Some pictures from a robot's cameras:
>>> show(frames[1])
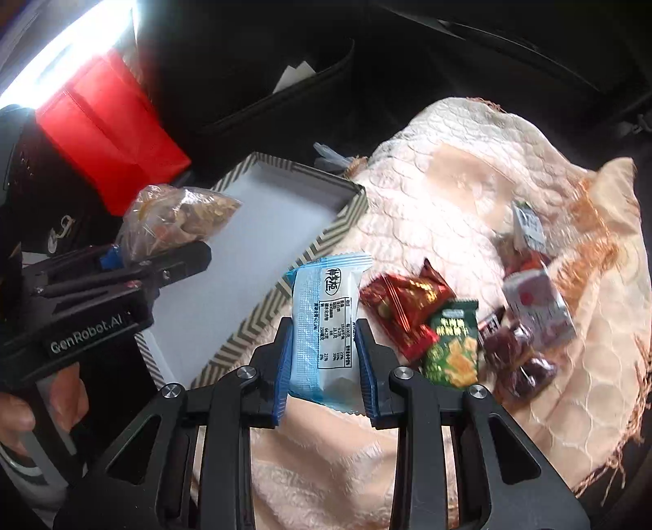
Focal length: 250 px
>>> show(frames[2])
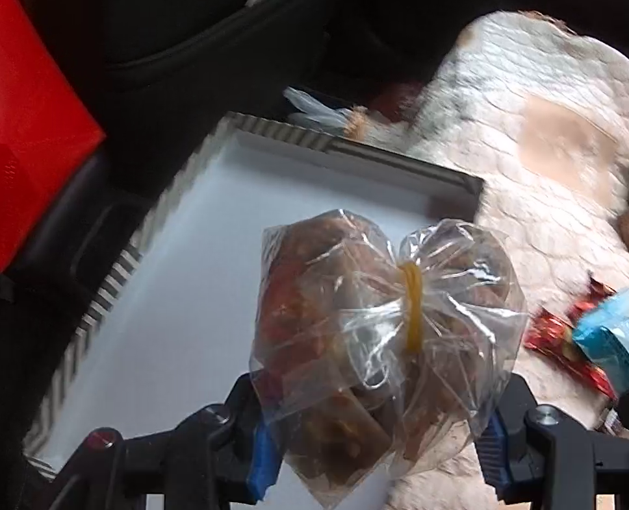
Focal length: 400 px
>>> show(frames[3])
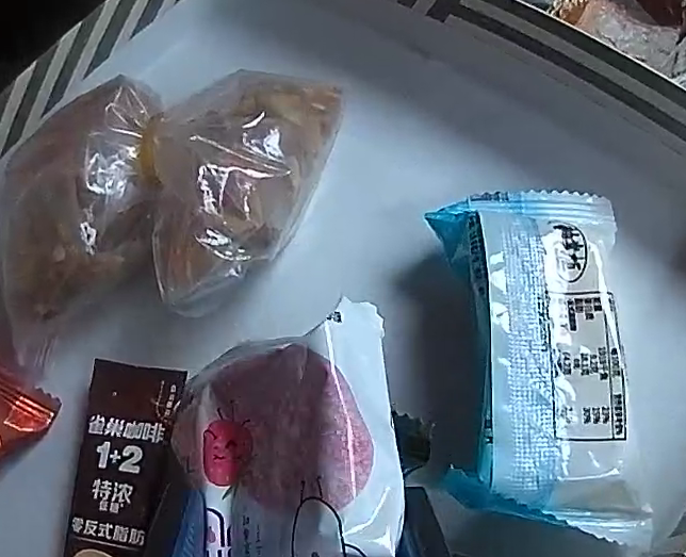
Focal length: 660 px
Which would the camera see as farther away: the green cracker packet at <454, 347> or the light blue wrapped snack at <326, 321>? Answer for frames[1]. The green cracker packet is the farther one.
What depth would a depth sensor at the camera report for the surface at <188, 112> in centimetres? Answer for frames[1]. That's 28.3 cm.
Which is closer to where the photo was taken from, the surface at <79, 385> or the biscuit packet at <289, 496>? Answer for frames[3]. The biscuit packet at <289, 496> is closer to the camera.
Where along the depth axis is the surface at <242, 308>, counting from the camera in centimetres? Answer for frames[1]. 26.9 cm from the camera.
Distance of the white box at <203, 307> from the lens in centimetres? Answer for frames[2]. Roughly 27.5 cm.
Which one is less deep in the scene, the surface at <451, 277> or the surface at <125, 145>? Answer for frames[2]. The surface at <451, 277>, I think.
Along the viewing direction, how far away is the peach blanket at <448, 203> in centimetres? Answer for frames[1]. It's roughly 29.5 cm from the lens.
